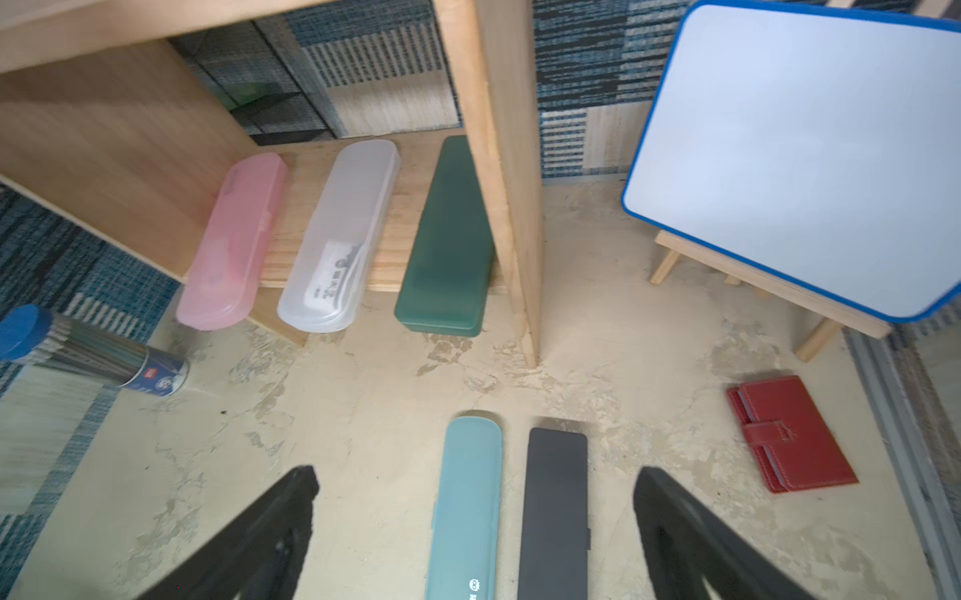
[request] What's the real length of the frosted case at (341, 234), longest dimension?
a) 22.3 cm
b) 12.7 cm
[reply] a
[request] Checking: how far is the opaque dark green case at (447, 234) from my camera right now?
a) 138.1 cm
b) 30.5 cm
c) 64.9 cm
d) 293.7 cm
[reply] b
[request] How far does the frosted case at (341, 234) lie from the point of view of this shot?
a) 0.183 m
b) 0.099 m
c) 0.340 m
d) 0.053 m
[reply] c
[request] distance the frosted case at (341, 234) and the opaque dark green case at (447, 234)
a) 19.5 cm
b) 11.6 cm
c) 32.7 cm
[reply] b
